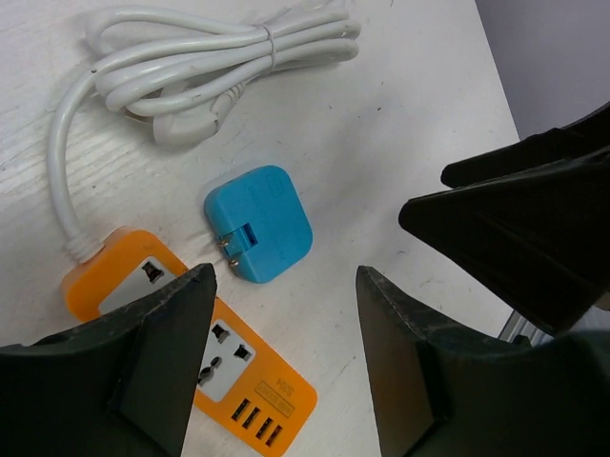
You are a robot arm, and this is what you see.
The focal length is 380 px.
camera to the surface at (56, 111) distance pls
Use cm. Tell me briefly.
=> The distance between the lens and the surface at (56, 111) is 17.2 centimeters.
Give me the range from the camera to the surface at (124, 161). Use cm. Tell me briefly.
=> From the lens, the surface at (124, 161) is about 19.7 centimeters away.
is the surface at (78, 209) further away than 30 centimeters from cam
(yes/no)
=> no
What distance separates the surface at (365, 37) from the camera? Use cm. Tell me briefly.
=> From where the picture was taken, the surface at (365, 37) is about 29.3 centimeters away.
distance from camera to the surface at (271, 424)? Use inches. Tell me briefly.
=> Relative to the camera, the surface at (271, 424) sits at a depth of 8.6 inches.
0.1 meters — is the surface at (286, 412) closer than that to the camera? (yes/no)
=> no
